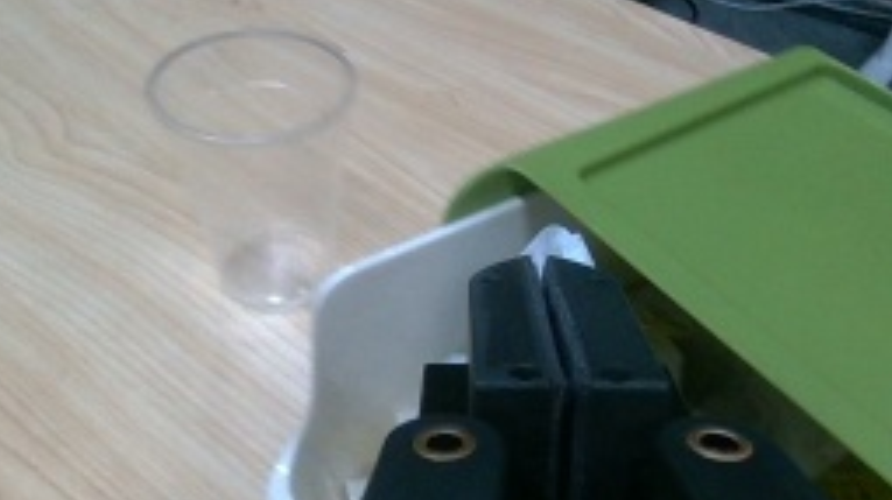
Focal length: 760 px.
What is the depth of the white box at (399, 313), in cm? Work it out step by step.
Real span ≈ 9.0 cm
Endpoints: (267, 494), (472, 215)
Span in the image = √((472 − 267)² + (494 − 215)²) = 346 px
Distance from the camera = focal length × real span ÷ span in the image = 760 × 9.0 ÷ 346 = 19.8 cm
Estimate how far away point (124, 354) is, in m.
0.291
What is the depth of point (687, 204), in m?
0.182
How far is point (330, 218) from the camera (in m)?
0.294
